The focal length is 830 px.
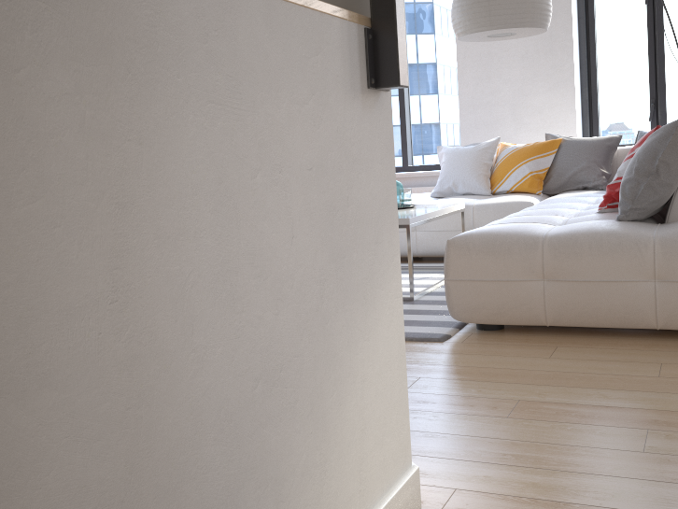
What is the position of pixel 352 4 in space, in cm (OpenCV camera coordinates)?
(3, -52, 170)

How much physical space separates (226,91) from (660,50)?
676 cm

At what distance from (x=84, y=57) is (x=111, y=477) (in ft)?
1.51

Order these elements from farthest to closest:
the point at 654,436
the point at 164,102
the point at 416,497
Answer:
the point at 654,436, the point at 416,497, the point at 164,102

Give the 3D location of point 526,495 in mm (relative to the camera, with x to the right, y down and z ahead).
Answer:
(417, 538, 1905)

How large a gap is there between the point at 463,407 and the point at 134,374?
1.76 meters

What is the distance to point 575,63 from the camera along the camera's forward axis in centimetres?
712

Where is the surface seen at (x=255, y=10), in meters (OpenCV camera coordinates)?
(-0.12, -0.36, 1.22)

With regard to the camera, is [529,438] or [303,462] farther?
[529,438]

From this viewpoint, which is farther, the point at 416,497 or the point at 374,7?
the point at 416,497

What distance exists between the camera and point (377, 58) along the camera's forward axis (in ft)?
5.40

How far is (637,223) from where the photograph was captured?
11.4ft

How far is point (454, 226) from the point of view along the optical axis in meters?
5.73

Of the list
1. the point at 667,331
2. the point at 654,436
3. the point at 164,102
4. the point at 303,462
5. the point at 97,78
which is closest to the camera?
the point at 97,78

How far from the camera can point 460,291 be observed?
11.6ft

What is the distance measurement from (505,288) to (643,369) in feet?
2.33

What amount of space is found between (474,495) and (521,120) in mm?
5770

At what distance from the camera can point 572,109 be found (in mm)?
7098

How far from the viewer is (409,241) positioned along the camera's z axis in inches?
171

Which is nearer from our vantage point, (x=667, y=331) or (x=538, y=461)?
(x=538, y=461)

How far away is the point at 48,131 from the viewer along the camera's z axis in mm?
821

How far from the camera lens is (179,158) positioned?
1036 millimetres

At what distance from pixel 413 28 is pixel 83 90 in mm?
7494
